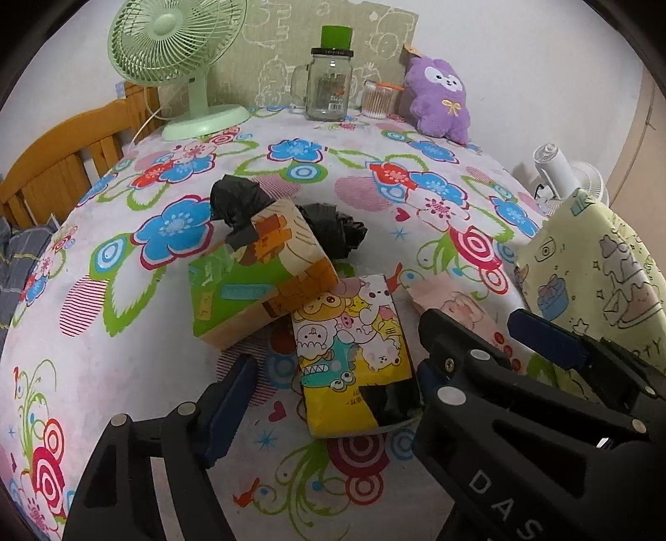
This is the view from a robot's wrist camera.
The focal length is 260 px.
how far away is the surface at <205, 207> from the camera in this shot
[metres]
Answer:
0.194 m
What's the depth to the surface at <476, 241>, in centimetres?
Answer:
20.3 cm
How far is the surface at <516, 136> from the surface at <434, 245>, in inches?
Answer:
27.5 in
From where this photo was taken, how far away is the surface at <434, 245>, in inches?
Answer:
7.5 in
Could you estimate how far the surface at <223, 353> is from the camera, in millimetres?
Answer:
121 mm
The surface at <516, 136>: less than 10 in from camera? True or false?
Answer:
false
